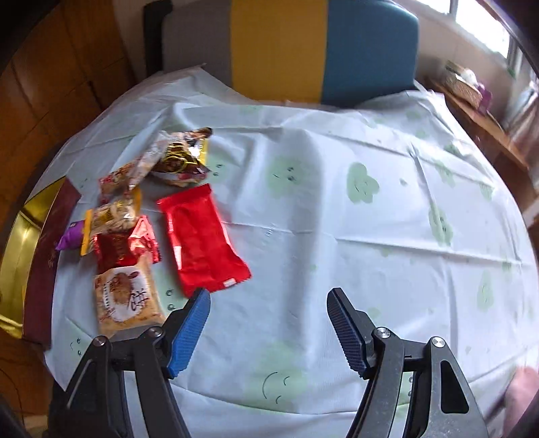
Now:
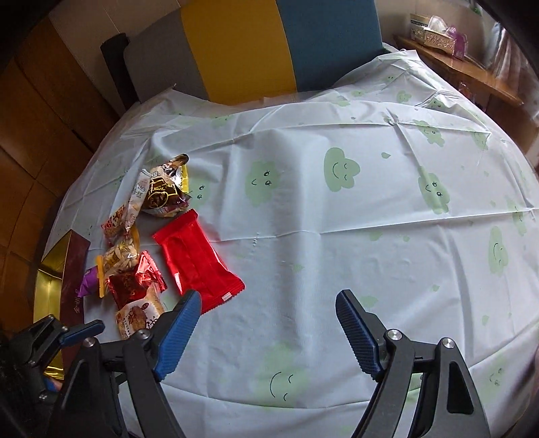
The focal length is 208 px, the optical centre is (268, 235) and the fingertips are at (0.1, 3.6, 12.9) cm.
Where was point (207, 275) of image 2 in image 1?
[212, 255]
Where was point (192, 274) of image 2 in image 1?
[196, 251]
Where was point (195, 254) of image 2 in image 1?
[203, 231]
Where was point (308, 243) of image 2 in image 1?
[324, 245]
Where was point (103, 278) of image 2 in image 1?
[89, 234]
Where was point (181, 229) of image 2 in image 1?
[191, 201]
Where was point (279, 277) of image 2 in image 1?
[289, 272]
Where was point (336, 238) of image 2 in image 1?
[350, 246]
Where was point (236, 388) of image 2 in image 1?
[225, 384]
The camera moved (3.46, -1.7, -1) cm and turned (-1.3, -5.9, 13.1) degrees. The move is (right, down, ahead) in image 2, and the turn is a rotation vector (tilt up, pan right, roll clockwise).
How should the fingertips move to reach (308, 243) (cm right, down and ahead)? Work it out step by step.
Match in image 1: (324, 245)
Lens distortion: small
Without the rotation = (324, 245) rotated by (1.3, 5.9, -13.1) degrees = (348, 225)
Shift in x = 348 − 308 = 40 px
Pixels from centre = 348 − 268 = 80 px
Depth = (focal length × move right − pixels from centre × move ahead) / shift = (208 × 3.46 − 80 × (-1)) / 40 = (719.68 − (-80)) / 40 = 799.68 / 40 = 20.0 cm
Right of the camera = (x − centre x) × depth / focal length = (308 − 268) × 20.0 / 208 = 3.8 cm
Down from the camera = (y − centre y) × depth / focal length = (243 − 235) × 20.0 / 208 = 0.8 cm
From the fingertips = (right, down, depth) − fingertips = (3.8, 0.8, 20.0) − (0.1, 3.6, 12.9) = (3.7, -2.8, 7.1) cm
Between the fingers? no
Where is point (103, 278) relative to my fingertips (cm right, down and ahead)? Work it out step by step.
Match in image 1: (89, 234)
Lens distortion: too large to triangulate
Estimated depth ≈ 22.0 cm
Right of the camera ≈ -23.2 cm
Down from the camera ≈ 6.0 cm
From the fingertips = (right, down, depth) − fingertips = (-23.2, 6.0, 22.0) − (0.1, 3.6, 12.9) = (-23.3, 2.4, 9.1) cm
Between the fingers? no
